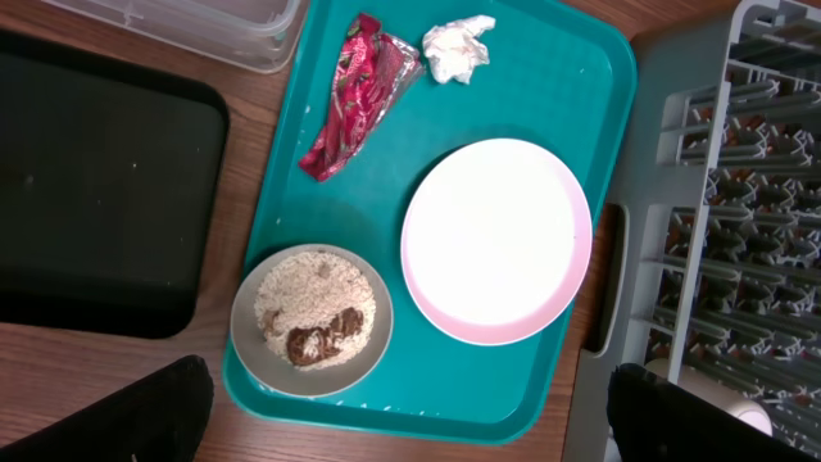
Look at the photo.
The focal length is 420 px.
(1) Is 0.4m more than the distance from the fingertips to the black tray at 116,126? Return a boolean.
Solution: True
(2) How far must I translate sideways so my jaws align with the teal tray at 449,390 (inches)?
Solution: Best guess: 1.4in to the right.
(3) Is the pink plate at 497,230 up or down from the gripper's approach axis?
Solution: In gripper coordinates, pointing straight at the pink plate at 497,230 requires the gripper to move down.
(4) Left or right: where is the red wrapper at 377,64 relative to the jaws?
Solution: For the red wrapper at 377,64, it's left.
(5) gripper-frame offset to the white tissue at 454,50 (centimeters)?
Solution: Go 3.5cm to the right, 5.6cm up and 29.6cm forward.
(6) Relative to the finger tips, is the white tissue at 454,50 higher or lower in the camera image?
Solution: The white tissue at 454,50 is higher in the camera image.
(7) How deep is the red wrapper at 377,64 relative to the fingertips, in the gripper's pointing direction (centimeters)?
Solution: Still 28.3cm.
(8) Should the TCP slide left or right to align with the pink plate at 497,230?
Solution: My answer: right.
